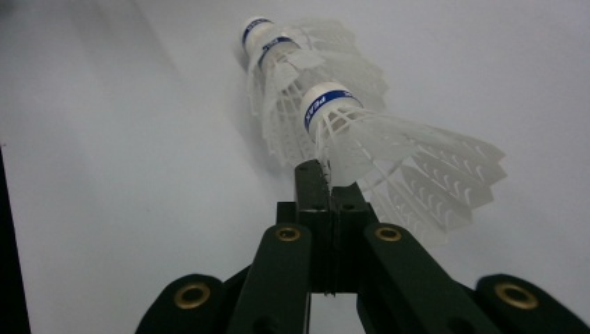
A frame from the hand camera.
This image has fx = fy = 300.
<question>Find the real distance, not the image one, between the spot at (181, 113) and the spot at (480, 43). Report lengths in cm. Leave out the unit.</question>
<answer>22.2</answer>
<question>Compare the depth of the spot at (174, 174) and the spot at (490, 137); which is closer to the camera?</question>
<answer>spot at (174, 174)</answer>
<question>Estimate the real-world distance between the spot at (465, 260) and the spot at (562, 146). Report lengths in cm. Leave out the unit.</question>
<answer>10.6</answer>
<question>How far is the spot at (160, 153) to the spot at (174, 174)? Report lengths in cm. Leave out the unit.</question>
<answer>1.6</answer>
